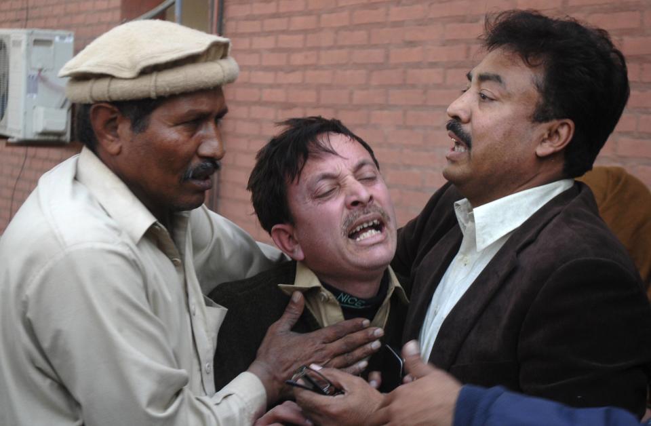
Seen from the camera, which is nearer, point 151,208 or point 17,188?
point 151,208

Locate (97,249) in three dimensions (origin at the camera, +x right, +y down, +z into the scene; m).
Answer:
(-0.57, 0.09, 2.17)

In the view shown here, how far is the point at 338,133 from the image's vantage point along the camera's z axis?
2.97 meters

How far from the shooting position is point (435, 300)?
2.71 metres

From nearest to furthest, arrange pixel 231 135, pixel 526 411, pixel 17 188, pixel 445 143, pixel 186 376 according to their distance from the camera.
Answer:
pixel 526 411, pixel 186 376, pixel 445 143, pixel 231 135, pixel 17 188

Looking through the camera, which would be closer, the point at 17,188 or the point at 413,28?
the point at 413,28

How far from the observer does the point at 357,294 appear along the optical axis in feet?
9.35

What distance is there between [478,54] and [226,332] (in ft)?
7.34

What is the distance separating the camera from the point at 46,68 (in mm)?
7324

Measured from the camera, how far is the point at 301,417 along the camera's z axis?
8.27ft

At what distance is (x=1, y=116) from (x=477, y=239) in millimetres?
6014

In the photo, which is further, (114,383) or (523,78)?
(523,78)

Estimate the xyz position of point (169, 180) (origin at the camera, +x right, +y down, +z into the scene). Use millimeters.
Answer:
(-444, -92, 2477)

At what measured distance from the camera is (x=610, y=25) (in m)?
3.83

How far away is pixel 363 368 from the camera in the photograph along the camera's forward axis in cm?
265

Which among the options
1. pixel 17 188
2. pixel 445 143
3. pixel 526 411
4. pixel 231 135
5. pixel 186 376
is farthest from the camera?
pixel 17 188

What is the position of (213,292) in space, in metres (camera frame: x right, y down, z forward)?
(-0.37, 0.26, 2.88)

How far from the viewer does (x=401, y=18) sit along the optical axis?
482cm

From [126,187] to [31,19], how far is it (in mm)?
6280

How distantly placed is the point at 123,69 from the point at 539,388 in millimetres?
1368

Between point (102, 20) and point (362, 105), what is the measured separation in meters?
3.04

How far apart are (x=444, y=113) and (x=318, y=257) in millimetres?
2002

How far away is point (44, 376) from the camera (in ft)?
7.22
